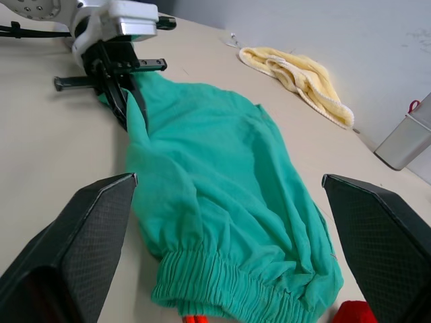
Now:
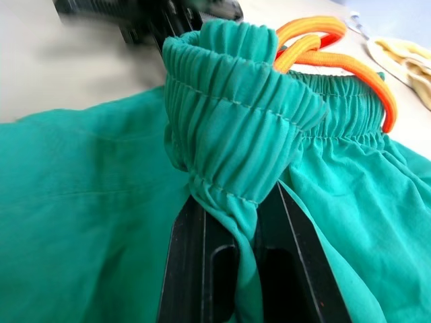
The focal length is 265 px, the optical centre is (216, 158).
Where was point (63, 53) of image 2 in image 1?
out of view
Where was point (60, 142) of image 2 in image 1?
out of view
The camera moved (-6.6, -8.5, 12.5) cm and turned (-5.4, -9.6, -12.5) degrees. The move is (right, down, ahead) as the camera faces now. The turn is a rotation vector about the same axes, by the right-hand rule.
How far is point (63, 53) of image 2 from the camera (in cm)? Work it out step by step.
In image 1: out of view, so can't triangulate
Estimated depth ≈ 16.7 cm
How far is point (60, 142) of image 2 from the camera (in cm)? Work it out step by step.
In image 1: out of view, so can't triangulate
Estimated depth ≈ 13.1 cm
